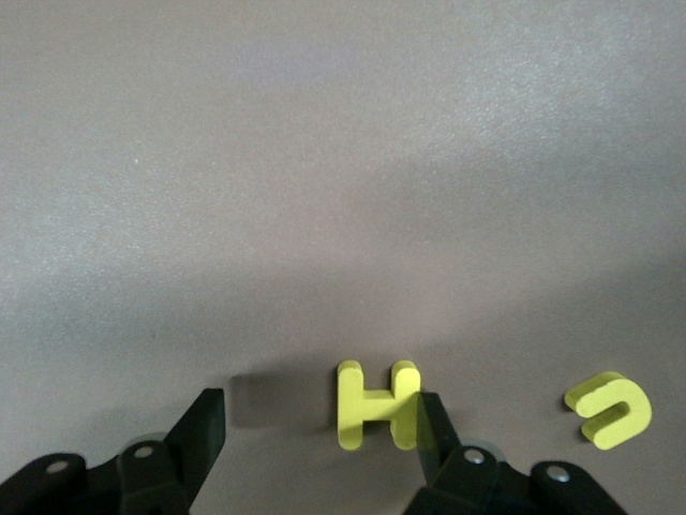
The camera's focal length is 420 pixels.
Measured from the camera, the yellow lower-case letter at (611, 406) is 15.5 cm away.
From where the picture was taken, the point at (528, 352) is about 15.4 cm away.
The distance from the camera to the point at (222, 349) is 15.5 cm.
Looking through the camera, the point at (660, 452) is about 15.9 cm away.
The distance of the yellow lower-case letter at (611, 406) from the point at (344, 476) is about 10.5 cm.
